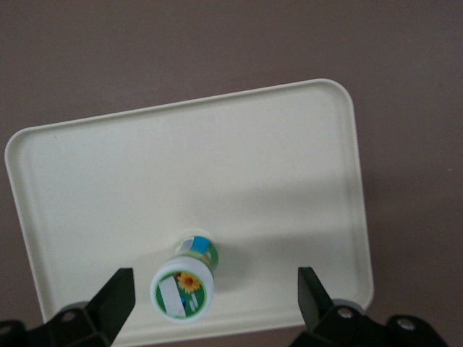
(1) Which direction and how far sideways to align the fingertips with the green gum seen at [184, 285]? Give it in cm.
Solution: 3.5 centimeters left
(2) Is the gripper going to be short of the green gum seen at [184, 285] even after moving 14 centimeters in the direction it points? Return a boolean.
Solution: false
